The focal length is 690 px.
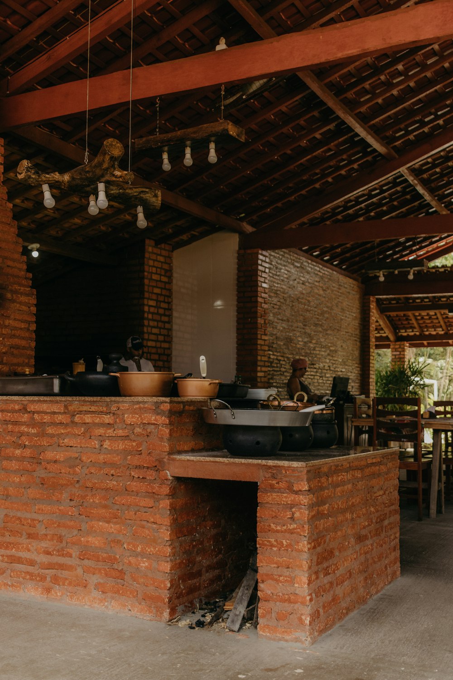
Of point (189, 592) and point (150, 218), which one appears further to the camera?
point (150, 218)

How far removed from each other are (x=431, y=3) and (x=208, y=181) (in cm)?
428

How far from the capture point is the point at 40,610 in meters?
3.51

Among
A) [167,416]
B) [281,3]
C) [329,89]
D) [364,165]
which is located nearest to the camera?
[167,416]

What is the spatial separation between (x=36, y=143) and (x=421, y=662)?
16.6ft

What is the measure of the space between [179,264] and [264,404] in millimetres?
5537

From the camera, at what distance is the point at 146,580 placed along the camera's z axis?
11.1 ft

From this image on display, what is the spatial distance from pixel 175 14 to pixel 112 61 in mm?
641

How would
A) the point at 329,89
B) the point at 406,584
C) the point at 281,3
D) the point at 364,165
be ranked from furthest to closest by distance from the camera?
the point at 364,165 > the point at 329,89 > the point at 281,3 > the point at 406,584

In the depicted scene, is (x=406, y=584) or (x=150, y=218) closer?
(x=406, y=584)

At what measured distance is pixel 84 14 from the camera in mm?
5230

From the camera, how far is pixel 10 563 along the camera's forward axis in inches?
150

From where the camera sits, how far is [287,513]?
311 cm

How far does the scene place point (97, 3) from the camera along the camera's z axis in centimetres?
518

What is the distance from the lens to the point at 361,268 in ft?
44.2

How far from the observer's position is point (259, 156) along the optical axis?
319 inches

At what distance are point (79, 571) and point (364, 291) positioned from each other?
11.3 m

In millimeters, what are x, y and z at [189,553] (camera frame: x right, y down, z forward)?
(-188, 1089, 3502)

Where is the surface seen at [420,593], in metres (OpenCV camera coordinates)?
(1.11, 1.45, 3.93)

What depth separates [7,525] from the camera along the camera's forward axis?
12.6ft

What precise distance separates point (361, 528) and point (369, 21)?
3074mm

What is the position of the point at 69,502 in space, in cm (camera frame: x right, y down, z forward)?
(-84, 87, 367)

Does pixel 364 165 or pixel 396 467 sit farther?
pixel 364 165
